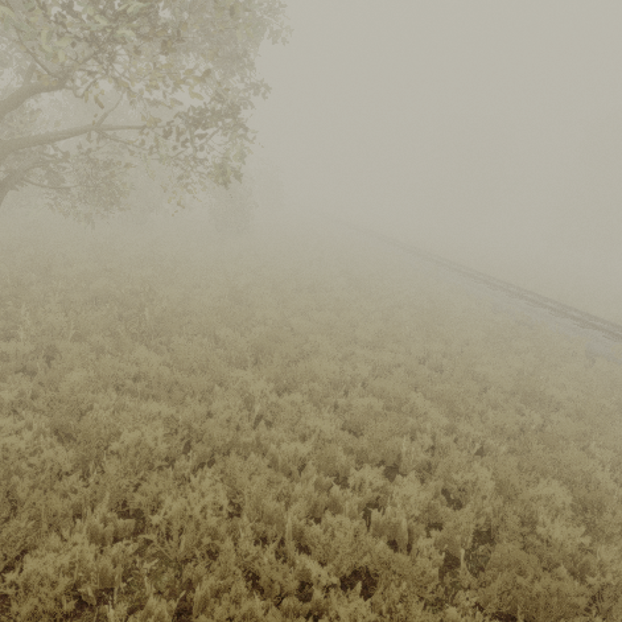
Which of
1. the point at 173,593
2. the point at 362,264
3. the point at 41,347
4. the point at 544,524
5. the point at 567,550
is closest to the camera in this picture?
the point at 173,593

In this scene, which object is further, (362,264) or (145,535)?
(362,264)

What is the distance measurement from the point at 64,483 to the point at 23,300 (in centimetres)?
569

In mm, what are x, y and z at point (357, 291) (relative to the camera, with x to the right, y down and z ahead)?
(1634, -757, 15096)

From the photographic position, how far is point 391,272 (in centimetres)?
2111

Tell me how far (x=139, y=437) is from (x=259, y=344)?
3.90 metres

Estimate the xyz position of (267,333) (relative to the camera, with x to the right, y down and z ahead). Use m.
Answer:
(-1.01, 0.48, 9.72)

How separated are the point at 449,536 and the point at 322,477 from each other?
5.53ft

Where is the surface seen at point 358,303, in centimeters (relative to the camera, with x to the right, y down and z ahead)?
(153, -30, 1377)

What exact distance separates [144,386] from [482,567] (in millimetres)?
5442

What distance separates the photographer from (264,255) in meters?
19.1

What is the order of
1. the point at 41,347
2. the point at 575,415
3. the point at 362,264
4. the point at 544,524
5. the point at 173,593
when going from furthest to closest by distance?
1. the point at 362,264
2. the point at 575,415
3. the point at 41,347
4. the point at 544,524
5. the point at 173,593

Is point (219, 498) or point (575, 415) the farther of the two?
point (575, 415)

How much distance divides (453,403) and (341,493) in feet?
12.2

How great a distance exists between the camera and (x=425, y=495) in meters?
5.75

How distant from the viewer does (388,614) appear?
4.12 m

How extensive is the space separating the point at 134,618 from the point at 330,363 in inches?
213

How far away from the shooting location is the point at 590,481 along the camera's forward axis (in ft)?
22.8

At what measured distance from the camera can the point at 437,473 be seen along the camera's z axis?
635cm

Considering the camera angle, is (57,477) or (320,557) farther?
(57,477)

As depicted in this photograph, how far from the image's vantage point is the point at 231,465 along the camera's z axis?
5459 millimetres
